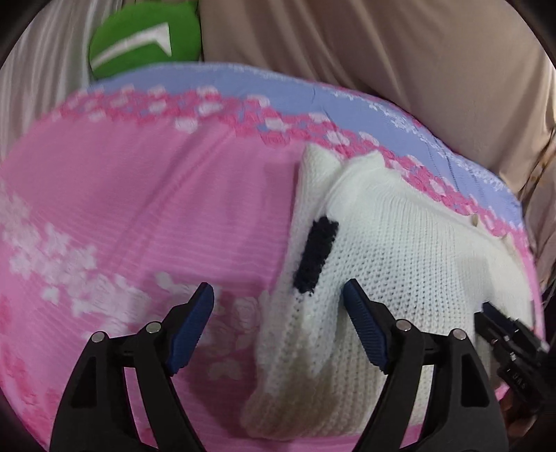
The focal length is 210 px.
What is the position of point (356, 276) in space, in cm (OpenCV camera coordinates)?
(4.8, 3.0, 12.0)

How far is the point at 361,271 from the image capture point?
4.82 inches

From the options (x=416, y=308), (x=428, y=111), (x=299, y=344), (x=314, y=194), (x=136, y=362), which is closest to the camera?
(x=136, y=362)

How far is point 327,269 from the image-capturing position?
11.6cm

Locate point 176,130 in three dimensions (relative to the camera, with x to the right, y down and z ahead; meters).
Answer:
(-0.123, -0.118, 0.222)

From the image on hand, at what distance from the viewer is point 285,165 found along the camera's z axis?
220 mm

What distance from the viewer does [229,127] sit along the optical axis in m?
0.242

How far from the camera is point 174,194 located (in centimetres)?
16.5

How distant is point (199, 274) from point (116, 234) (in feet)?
0.255

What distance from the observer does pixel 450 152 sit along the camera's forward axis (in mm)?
428

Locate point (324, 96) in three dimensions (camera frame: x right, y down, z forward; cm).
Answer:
(9.2, -25.3, 35.4)

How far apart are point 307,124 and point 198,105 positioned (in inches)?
6.56

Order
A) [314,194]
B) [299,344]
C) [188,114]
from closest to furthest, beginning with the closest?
1. [299,344]
2. [314,194]
3. [188,114]

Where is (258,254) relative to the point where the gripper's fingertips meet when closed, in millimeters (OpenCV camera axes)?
(-13, -15, 22)

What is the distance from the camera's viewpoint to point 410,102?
0.422 meters

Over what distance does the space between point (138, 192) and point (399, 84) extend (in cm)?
59.5

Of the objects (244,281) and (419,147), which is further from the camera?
(419,147)

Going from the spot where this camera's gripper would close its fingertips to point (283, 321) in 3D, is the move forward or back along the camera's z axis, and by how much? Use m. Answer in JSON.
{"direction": "back", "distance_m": 0.032}

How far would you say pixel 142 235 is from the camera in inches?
5.41

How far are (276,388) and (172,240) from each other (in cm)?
11.9

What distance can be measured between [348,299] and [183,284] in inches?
4.01

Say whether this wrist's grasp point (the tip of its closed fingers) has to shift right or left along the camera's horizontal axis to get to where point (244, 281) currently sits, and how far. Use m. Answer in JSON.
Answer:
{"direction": "left", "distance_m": 0.021}

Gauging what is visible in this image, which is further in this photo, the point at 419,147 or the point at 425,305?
the point at 419,147

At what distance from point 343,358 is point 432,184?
0.332 metres

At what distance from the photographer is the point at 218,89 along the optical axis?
30.2cm

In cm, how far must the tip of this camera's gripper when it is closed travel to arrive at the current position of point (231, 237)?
5.0

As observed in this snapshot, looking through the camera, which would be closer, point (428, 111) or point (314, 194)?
point (314, 194)
